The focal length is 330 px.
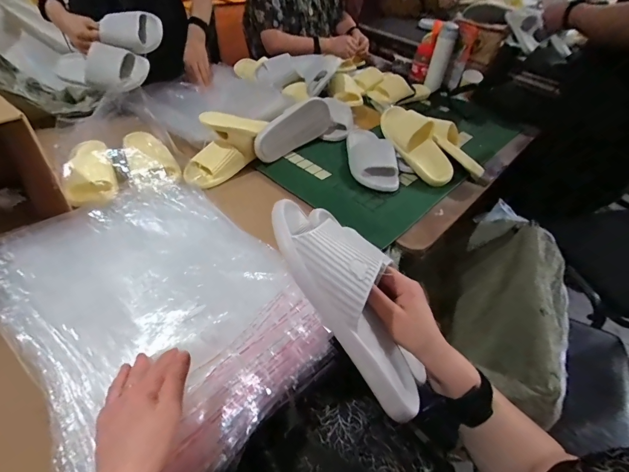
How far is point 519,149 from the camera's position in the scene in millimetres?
1154

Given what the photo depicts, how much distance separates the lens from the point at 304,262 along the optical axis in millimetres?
324

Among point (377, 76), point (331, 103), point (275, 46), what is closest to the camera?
point (331, 103)

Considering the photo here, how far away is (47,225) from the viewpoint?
1.724 feet

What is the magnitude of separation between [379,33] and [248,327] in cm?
176.2

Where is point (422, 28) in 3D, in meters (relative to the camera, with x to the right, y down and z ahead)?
(0.621, -1.196, 1.902)

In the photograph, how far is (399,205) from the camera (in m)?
0.804

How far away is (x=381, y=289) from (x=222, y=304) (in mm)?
239

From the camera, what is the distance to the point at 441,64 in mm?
1391

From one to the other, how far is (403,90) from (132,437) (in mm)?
1333

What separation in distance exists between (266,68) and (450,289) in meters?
0.937

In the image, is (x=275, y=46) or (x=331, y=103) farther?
(x=275, y=46)

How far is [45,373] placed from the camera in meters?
0.403

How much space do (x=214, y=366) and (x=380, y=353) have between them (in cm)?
21.2

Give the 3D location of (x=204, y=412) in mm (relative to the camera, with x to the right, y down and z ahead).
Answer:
(-132, 211, 395)

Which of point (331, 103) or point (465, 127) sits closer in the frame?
point (331, 103)

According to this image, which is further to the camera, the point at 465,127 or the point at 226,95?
the point at 465,127

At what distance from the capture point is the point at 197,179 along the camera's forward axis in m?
0.767

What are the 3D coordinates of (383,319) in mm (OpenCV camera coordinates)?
(83, 100, 396)

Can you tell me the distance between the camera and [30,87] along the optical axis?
49.98 inches

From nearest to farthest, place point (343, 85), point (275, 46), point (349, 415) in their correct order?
point (349, 415) → point (343, 85) → point (275, 46)

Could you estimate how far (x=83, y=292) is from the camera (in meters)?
0.479

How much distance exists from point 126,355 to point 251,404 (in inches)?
7.16
